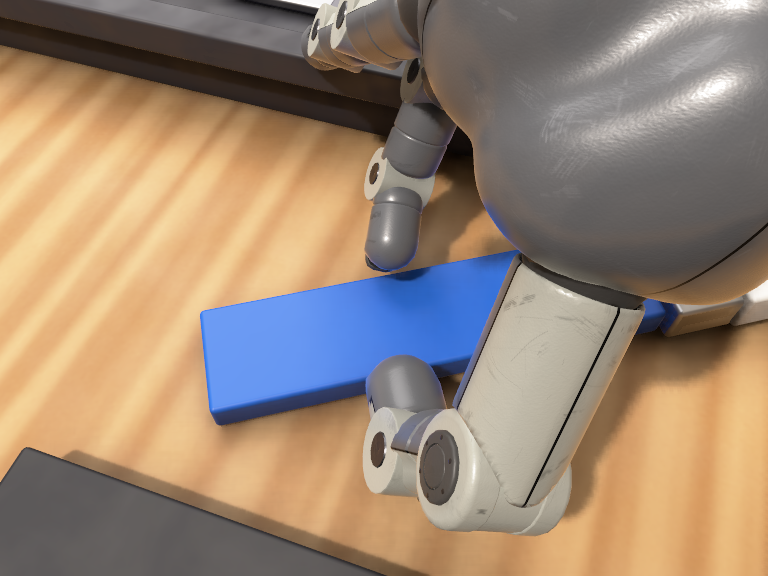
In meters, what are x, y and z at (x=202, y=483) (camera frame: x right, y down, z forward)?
(-0.065, 0.069, 0.235)

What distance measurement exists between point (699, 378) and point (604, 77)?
18.6 cm

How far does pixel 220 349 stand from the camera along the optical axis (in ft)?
0.818

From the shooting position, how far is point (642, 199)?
0.109 meters

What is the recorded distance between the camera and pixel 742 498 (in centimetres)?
23.3

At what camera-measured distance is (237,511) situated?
229 millimetres

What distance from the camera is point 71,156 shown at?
326 mm

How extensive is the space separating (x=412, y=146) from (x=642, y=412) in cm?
13.3

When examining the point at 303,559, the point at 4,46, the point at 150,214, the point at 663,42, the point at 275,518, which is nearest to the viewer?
the point at 663,42

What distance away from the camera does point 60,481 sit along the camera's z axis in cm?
21.4

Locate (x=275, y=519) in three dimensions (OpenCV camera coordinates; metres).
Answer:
(-0.037, 0.080, 0.228)

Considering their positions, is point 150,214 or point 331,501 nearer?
point 331,501

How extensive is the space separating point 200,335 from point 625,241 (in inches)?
7.69

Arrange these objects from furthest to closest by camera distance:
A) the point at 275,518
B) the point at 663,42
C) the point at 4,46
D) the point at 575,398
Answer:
the point at 4,46 > the point at 275,518 > the point at 575,398 > the point at 663,42

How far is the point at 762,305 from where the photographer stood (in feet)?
0.842

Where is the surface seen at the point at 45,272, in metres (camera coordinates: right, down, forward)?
(-0.147, -0.007, 0.286)

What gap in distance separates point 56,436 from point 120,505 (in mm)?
52

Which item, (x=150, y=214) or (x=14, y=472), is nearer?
(x=14, y=472)

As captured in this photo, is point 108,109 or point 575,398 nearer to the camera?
point 575,398

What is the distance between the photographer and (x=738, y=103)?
10.0 centimetres

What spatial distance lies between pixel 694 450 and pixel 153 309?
0.219 m

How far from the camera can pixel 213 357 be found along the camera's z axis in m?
0.247

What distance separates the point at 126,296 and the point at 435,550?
16.3cm
